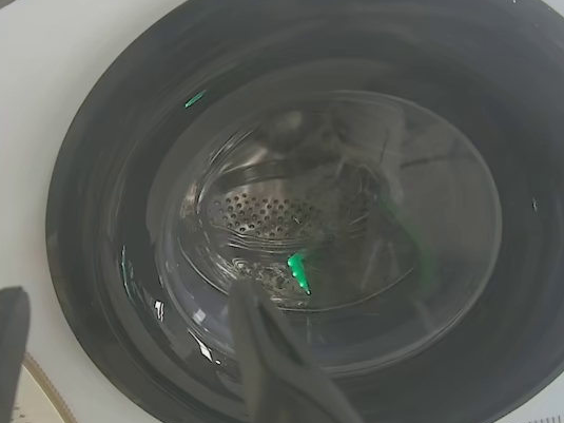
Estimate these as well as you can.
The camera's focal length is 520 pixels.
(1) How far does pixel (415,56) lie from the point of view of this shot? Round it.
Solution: 0.42 meters
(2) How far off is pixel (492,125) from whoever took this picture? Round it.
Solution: 0.45 meters
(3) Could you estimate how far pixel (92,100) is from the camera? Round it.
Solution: 0.39 meters
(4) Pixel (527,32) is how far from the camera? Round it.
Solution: 0.40 meters
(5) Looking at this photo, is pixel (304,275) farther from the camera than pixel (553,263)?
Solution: yes
